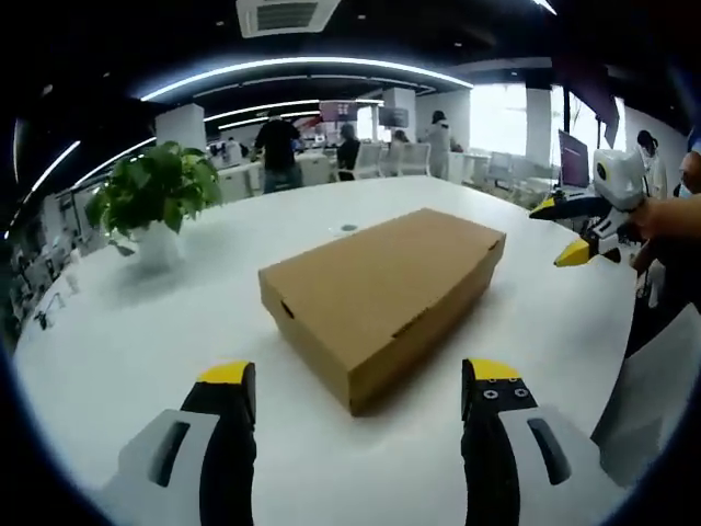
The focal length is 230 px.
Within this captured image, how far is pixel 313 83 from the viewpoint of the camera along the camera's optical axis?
177.23 inches

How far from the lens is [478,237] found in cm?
28.2

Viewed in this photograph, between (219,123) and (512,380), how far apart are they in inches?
288.35

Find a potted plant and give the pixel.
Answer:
[153, 198]

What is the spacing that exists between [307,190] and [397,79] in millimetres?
5717

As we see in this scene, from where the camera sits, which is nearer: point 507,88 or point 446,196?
point 446,196

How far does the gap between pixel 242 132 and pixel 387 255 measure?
22.976 feet

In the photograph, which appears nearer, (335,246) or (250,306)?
(335,246)

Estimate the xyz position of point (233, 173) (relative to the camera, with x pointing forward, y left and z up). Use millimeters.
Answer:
(2535, 1625, 1132)

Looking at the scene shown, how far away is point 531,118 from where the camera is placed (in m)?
3.087

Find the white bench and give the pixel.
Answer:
(131, 362)

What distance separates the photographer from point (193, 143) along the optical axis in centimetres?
364.3

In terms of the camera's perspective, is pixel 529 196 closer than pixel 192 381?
No

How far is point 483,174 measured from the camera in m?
4.100

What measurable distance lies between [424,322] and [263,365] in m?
0.181

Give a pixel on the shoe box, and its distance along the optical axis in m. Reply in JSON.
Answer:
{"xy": [382, 296], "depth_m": 0.188}

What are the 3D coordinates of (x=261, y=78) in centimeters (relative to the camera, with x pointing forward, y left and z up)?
(344.0, 208.1, 387.7)

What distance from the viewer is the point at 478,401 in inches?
2.69

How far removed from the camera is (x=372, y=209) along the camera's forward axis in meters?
0.674

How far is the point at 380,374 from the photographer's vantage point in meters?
0.165
